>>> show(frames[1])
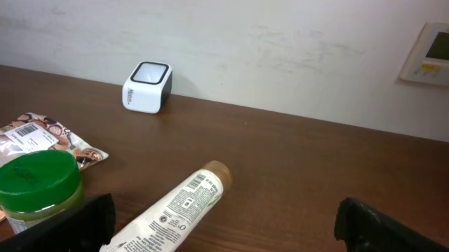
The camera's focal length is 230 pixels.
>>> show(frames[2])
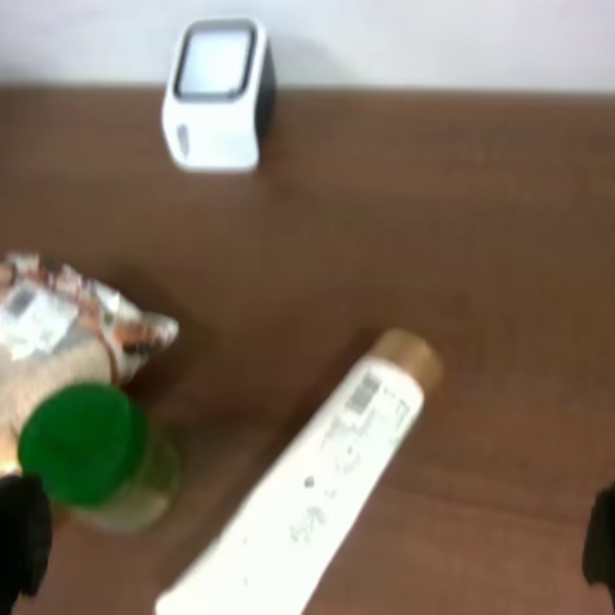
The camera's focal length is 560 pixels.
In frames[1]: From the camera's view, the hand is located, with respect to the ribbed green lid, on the right.
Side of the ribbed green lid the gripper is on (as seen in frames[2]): right
